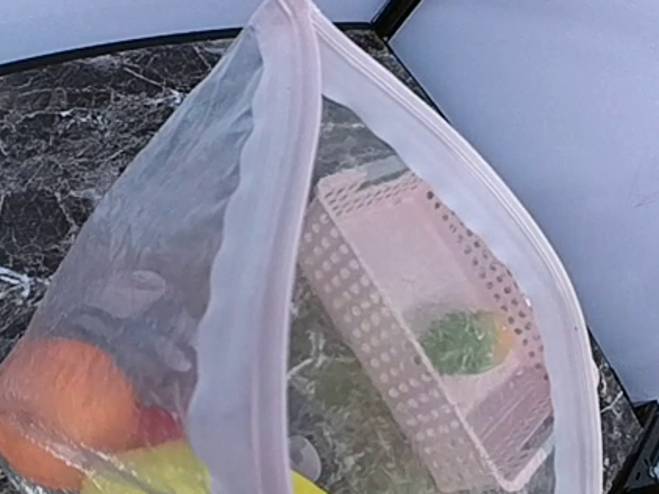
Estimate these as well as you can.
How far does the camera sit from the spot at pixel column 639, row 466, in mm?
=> Its depth is about 585 millimeters.
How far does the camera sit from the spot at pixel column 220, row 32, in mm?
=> Its depth is about 604 millimeters.
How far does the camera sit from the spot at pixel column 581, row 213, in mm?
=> Its depth is about 705 millimeters.
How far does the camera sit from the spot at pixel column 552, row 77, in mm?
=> Its depth is about 677 millimeters.
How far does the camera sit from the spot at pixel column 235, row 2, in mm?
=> Its depth is about 598 millimeters.
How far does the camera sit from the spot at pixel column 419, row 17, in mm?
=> Its depth is about 790 millimeters.
